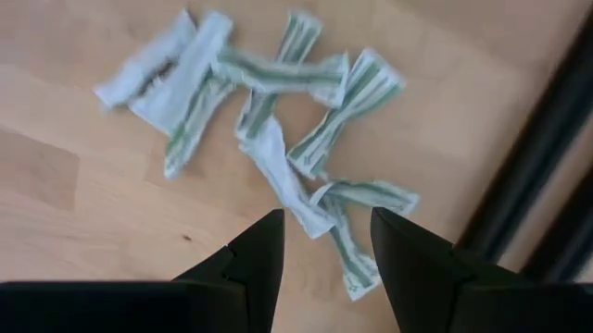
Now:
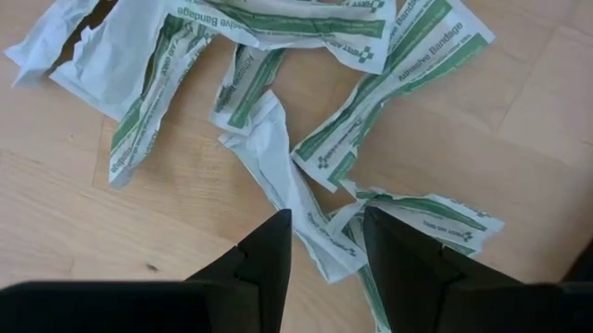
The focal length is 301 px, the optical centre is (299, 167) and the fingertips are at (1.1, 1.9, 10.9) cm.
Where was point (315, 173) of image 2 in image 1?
[302, 167]
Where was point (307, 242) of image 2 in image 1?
[297, 214]
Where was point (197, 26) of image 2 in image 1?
[227, 77]
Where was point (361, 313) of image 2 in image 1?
[333, 260]
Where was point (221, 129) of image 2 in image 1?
[240, 140]
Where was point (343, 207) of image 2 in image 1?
[319, 189]
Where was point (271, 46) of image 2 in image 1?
[272, 90]
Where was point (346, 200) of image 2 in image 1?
[321, 184]
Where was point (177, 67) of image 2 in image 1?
[211, 101]
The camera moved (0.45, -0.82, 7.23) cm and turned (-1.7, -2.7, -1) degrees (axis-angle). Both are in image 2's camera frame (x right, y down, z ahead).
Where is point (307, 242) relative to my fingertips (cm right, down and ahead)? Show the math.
Same point in image 1: (297, 214)
Lens distortion: small
Corrected for the turn = (297, 214) rotated by (1.7, 2.7, 1) degrees = (310, 205)
Disparity in y = 205 - 242 = -37 px
Pixels from centre = 205 - 167 = 38 px
Depth = (focal length × move down - pixels from centre × move ahead) / disparity = (301 × (-0.82) - 38 × 7.23) / (-37) = (-246.82 - 274.74) / (-37) = -521.56 / (-37) = 14.1 cm
Right of the camera = (x - centre x) × depth / focal length = (307 - 299) × 14.1 / 301 = 0.4 cm
Down from the camera = (y - centre y) × depth / focal length = (242 - 167) × 14.1 / 301 = 3.5 cm
From the fingertips = (right, down, depth) - fingertips = (0.4, 3.5, 14.1) - (1.1, 1.9, 10.9) = (-0.7, 1.6, 3.2) cm
Would the fingertips close on that exact spot? no
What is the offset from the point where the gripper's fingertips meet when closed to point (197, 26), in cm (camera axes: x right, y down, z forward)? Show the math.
Same point in image 1: (227, 77)
Lens distortion: small
Corrected for the turn = (227, 77) rotated by (1.7, 2.7, 1) degrees = (243, 67)
Disparity in x = 243 - 197 = 46 px
Pixels from centre = 243 - 299 = -56 px
Depth = (focal length × move right - pixels from centre × move ahead) / disparity = (301 × 0.45 - (-56) × 7.23) / 46 = (135.45 - (-404.88)) / 46 = 540.33 / 46 = 11.7 cm
Right of the camera = (x - centre x) × depth / focal length = (197 - 299) × 11.7 / 301 = -4.0 cm
Down from the camera = (y - centre y) × depth / focal length = (26 - 167) × 11.7 / 301 = -5.5 cm
From the fingertips = (right, down, depth) - fingertips = (-4.0, -5.5, 11.7) - (1.1, 1.9, 10.9) = (-5.1, -7.4, 0.8) cm
Would the fingertips close on that exact spot? no
